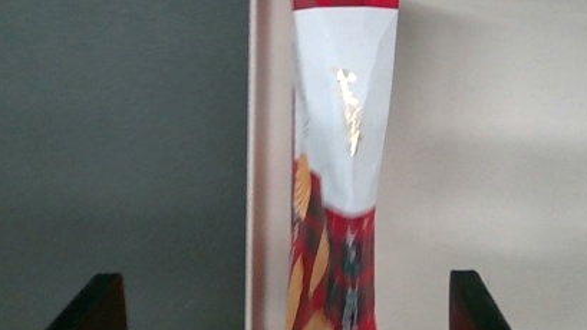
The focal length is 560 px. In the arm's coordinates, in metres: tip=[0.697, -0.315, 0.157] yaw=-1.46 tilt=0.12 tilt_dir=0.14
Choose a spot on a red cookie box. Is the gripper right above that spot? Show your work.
Red cookie box: at (343, 221)
Spot straight below the gripper: (292, 229)
Gap right in the image ≈ 0.019 m
Gap up in the image ≈ 0.007 m
Image right, in the arm's axes = (cos(yaw), sin(yaw)) = (cos(-1.46), sin(-1.46)) = (0.111, -0.994)
Image up, in the arm's axes = (-sin(yaw), cos(yaw)) = (0.994, 0.111)
Move = gap right * image right + gap up * image up = 0.019 * (0.111, -0.994) + 0.007 * (0.994, 0.111) = (0.009, -0.018) m
Goal = tip + move = (0.697, -0.315) + (0.009, -0.018) = (0.706, -0.333) m
Length of the move = sqrt(0.009^2 + (-0.018)^2) = 0.02012 m
Lined up (within 0.02 m)? 0.02012 >= 0.02, so no
